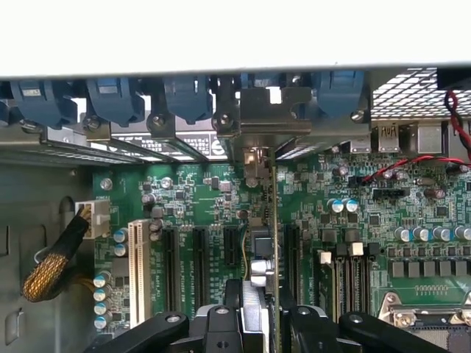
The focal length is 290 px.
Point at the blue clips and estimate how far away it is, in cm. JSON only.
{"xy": [117, 100], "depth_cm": 7.7}
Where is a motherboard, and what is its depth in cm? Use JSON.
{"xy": [383, 221], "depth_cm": 19.6}
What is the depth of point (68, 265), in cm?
17.5
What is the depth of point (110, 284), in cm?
19.6
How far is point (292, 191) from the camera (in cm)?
19.7
